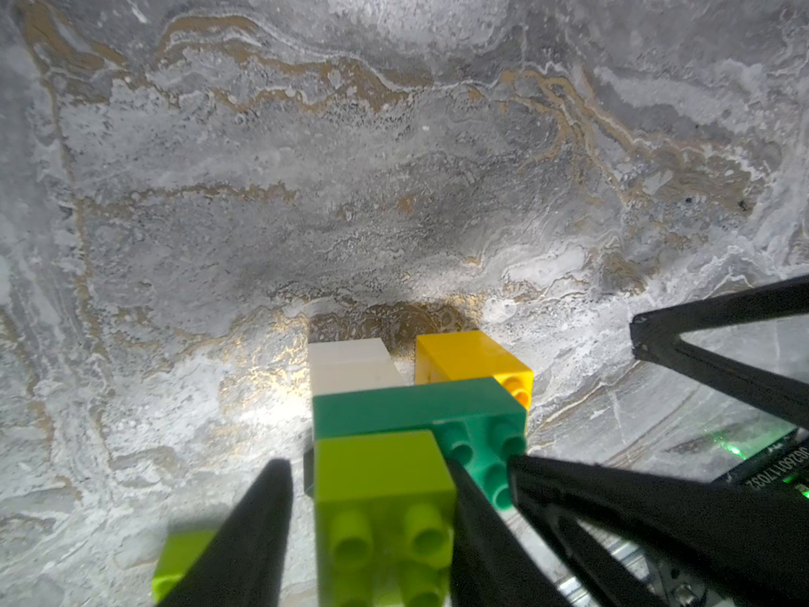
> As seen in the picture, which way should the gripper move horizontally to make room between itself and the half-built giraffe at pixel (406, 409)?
left
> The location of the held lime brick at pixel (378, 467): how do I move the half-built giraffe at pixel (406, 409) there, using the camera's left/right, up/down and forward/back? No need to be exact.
left: 0.01 m / down: 0.01 m / back: 0.02 m
